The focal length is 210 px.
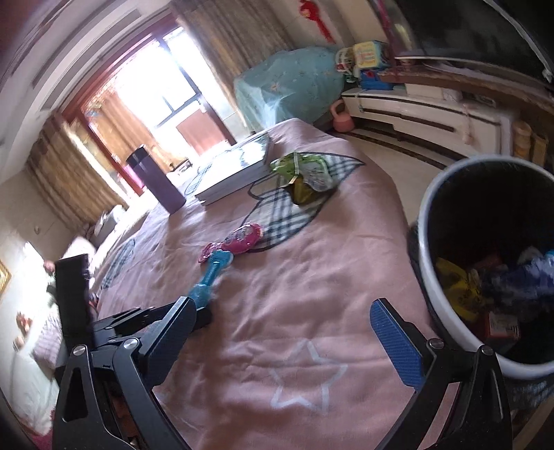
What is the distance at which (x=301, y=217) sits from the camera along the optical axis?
24.2cm

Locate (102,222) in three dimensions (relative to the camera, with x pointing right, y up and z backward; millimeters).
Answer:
(-2039, 177, -1792)

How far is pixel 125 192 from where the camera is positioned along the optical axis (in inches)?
82.35

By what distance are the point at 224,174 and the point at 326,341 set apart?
351mm

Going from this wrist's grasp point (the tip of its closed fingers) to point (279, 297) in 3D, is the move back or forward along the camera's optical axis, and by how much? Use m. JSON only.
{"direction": "forward", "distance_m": 0.053}

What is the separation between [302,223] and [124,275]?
463 millimetres

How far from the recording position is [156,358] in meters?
0.06

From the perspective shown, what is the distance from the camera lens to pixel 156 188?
1.496ft

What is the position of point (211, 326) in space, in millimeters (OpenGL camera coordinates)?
(-71, -90, -196)

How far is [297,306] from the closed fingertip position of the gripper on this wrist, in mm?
45

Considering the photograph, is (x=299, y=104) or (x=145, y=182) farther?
(x=299, y=104)

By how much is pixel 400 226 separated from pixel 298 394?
0.509ft

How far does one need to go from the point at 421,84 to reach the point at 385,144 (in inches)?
20.12

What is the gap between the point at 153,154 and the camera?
9.981ft

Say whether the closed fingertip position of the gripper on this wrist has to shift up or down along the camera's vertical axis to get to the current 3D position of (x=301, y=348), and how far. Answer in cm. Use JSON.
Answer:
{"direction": "down", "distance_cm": 4.5}

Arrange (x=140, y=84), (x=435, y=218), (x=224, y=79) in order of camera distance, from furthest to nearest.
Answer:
(x=140, y=84), (x=224, y=79), (x=435, y=218)

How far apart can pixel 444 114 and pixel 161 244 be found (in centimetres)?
115.8

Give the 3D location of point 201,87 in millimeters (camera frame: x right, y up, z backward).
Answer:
(-906, 1708, -1855)

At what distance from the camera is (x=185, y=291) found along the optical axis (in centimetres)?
25.7

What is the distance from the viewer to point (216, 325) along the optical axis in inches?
7.62

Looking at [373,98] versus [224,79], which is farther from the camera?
[224,79]

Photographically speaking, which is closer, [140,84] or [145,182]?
[145,182]

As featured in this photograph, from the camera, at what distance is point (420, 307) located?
0.359 feet

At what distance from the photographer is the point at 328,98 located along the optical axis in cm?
130.1

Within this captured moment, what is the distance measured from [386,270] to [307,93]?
1555mm

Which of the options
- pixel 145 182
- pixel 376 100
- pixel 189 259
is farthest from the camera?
pixel 376 100

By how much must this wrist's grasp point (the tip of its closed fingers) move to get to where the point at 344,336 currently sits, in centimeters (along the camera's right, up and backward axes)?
(4.3, -3.2, -0.2)
